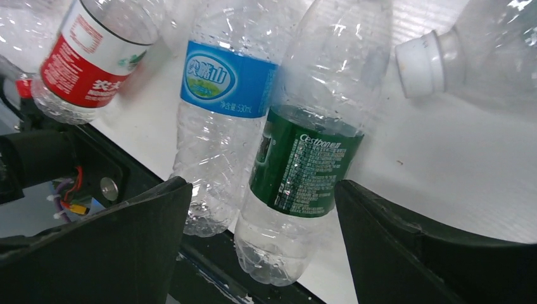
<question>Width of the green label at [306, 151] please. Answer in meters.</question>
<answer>0.057 meters</answer>
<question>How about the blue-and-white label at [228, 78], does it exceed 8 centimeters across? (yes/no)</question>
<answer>No</answer>
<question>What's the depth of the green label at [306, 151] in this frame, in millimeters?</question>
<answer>156 millimeters</answer>
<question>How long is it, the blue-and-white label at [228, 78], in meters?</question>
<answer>0.059 meters</answer>
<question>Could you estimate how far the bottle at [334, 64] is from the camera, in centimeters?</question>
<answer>15.7 centimeters</answer>
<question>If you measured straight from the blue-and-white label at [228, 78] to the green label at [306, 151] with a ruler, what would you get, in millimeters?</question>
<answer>67 millimeters</answer>
